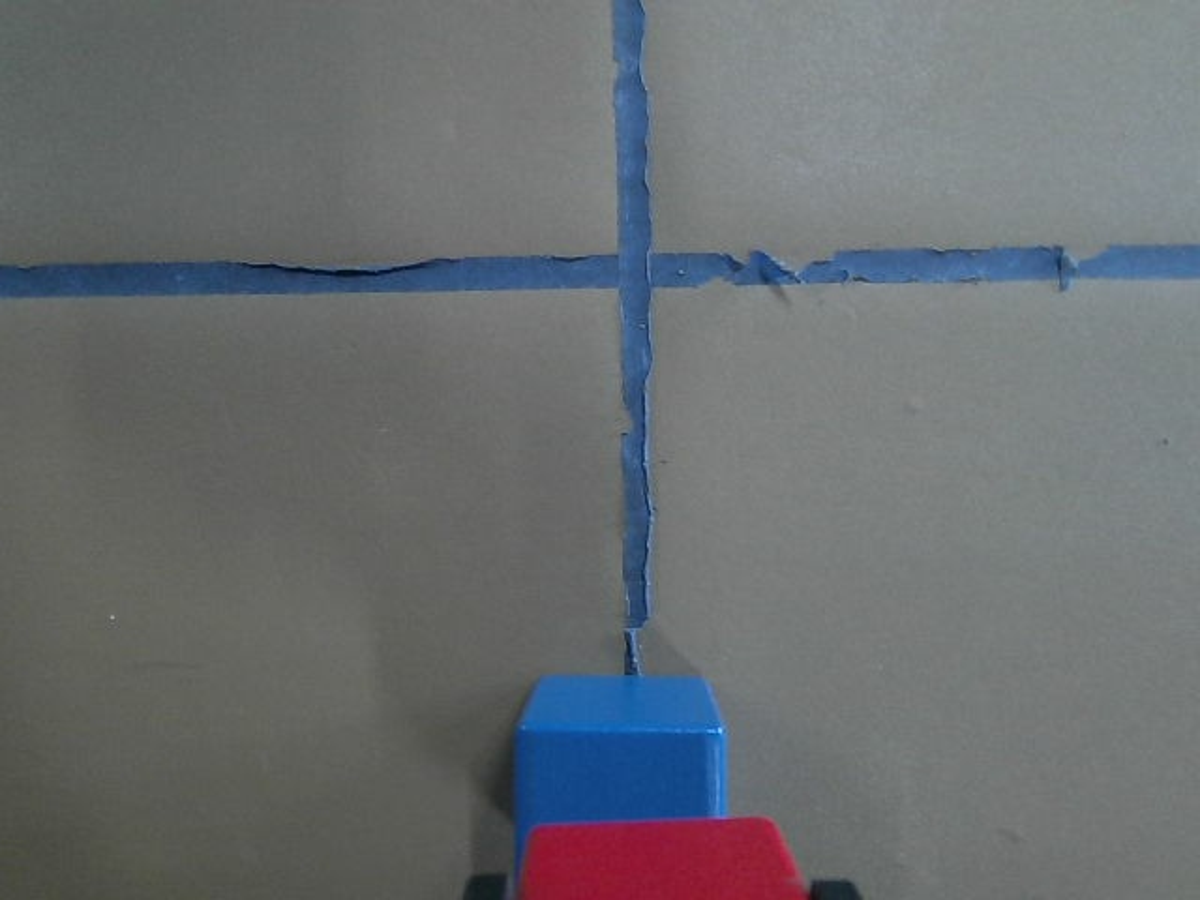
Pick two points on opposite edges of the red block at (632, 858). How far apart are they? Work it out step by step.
Real size ~ 4.9 cm
Opposite edges: (525, 858), (794, 858)
Size in pixels = 794 - 525 = 269 px
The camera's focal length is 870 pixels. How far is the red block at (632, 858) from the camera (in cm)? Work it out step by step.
Distance = focal length * real size / size in pixels = 870 * 4.9 / 269 = 15.8 cm
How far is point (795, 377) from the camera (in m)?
0.256
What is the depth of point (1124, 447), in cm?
25.5
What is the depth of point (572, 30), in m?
0.258
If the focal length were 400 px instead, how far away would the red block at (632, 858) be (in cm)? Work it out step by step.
Distance = focal length * real size / size in pixels = 400 * 4.9 / 269 = 7.3 cm
